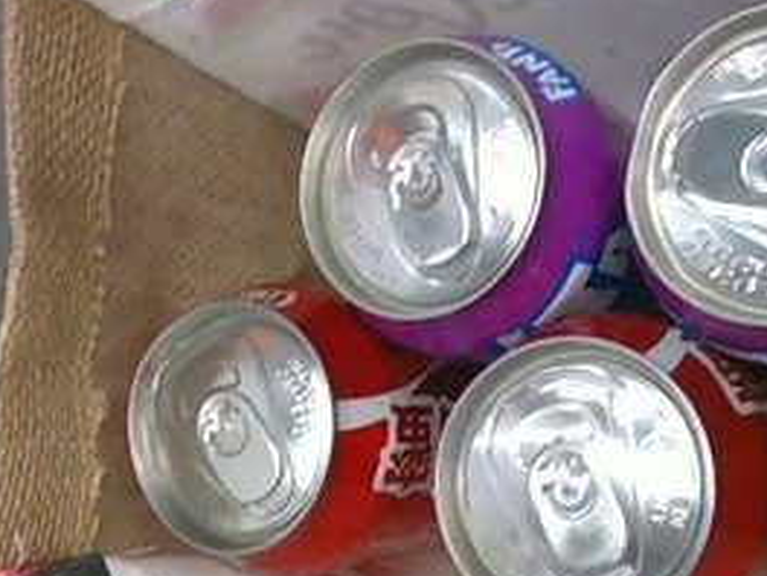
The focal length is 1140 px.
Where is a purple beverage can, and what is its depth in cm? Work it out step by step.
Pixel: (460, 164)
Edge pixels: (454, 40), (472, 357)
Size in pixels = √((472 - 454)² + (357 - 40)²) = 318 px
Real size ≈ 6.1 cm
Distance from the camera = focal length · real size / size in pixels = 1140 · 6.1 / 318 = 21.9 cm
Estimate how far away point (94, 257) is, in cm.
24.1
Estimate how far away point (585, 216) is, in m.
0.215
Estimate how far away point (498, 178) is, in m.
0.213
